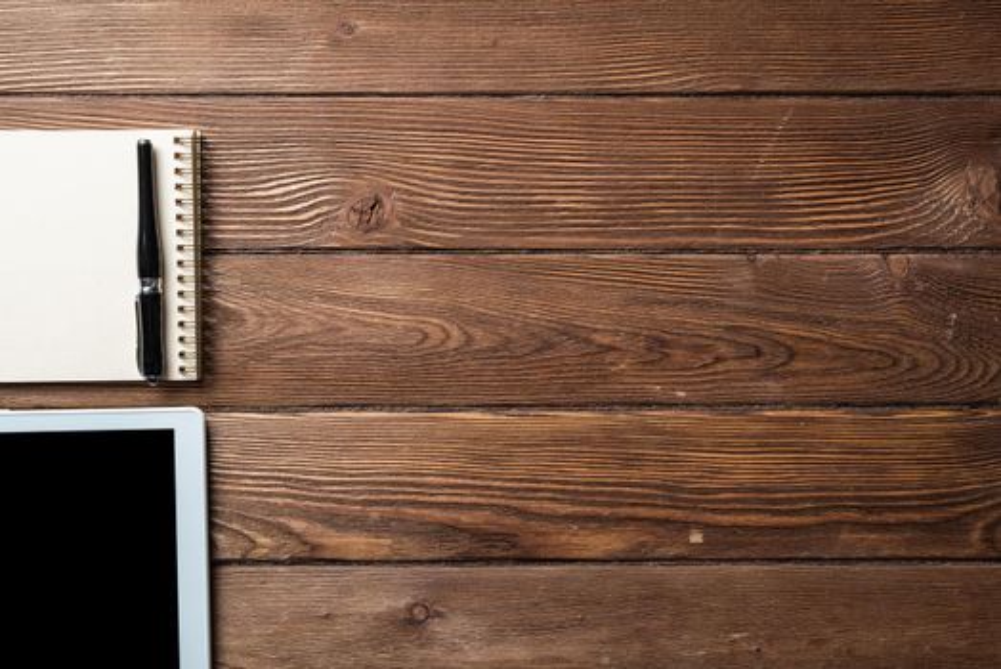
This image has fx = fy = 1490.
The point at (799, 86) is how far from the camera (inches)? Approximately 35.6 in
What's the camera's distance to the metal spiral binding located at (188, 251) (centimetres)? Approximately 88.6 cm
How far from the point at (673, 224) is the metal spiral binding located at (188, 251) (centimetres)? Approximately 29.0 cm
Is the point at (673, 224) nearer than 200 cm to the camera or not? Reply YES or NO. YES
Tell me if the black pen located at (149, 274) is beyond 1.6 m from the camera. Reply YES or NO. NO
